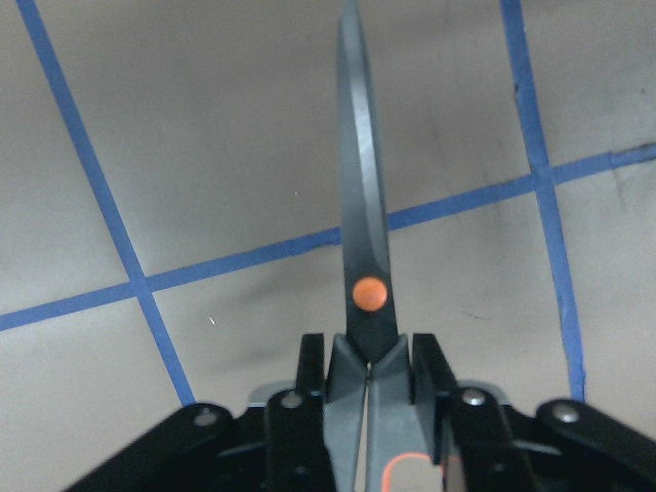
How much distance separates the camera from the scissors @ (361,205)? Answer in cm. 13.8 cm
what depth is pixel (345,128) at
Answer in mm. 138 mm
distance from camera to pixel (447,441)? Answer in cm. 10.3 cm
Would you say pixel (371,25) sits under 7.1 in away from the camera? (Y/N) N
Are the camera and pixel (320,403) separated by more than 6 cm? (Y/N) Y
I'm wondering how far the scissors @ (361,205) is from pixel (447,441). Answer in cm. 6.7 cm
